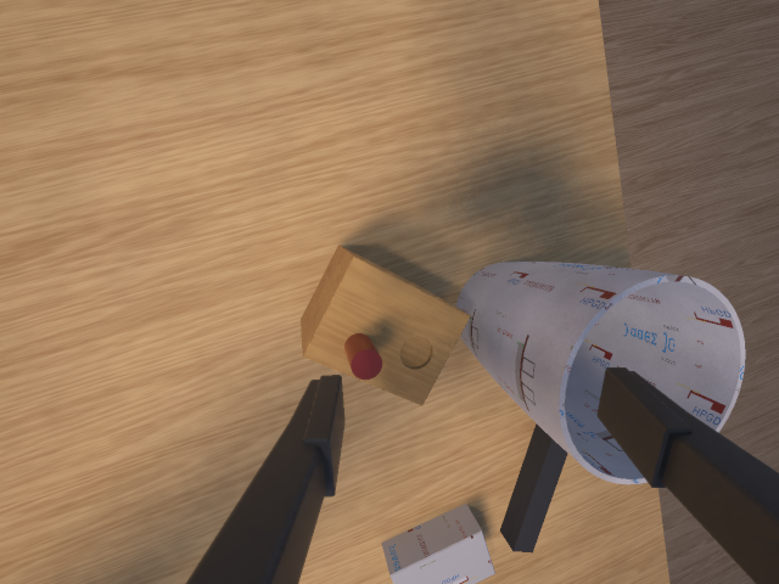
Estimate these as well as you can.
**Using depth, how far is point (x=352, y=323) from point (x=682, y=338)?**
16.2 cm

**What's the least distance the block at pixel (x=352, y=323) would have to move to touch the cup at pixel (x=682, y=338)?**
1.5 cm

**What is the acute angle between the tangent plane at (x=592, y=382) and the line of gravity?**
4 deg

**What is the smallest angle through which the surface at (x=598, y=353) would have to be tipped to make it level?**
85 deg

